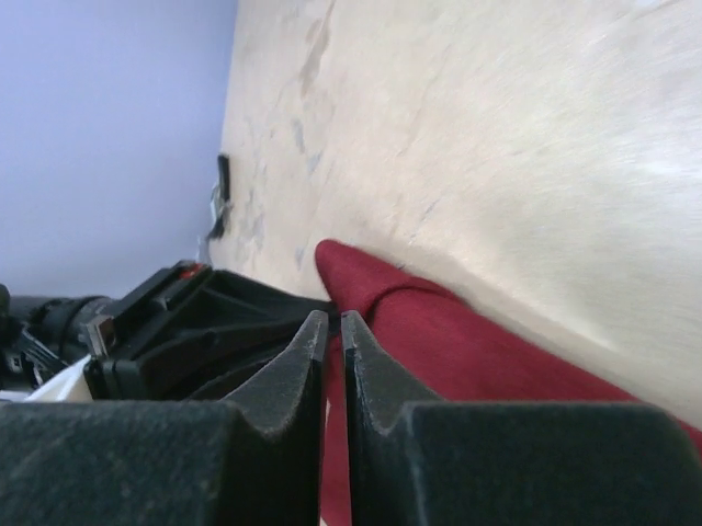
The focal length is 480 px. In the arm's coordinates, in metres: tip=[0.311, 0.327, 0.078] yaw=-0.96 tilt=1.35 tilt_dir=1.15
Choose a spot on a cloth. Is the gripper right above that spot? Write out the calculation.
Cloth: at (474, 362)
Where the gripper would land: (467, 319)
Offset right in the image ≈ 0.008 m
Offset up in the image ≈ -0.014 m
Image right, in the arm's axes = (cos(yaw), sin(yaw)) = (cos(-0.96), sin(-0.96)) = (0.574, -0.819)
Image up, in the arm's axes = (-sin(yaw), cos(yaw)) = (0.819, 0.574)
Move = offset right × image right + offset up × image up = 0.008 × (0.574, -0.819) + (-0.014) × (0.819, 0.574) = (-0.007, -0.015) m
New position = tip + move = (0.311, 0.327) + (-0.007, -0.015) = (0.304, 0.312) m
Length of the move = √((-0.007)² + (-0.015)²) = 0.017 m
Lined up (within 0.02 m)? 0.017 < 0.02, so yes
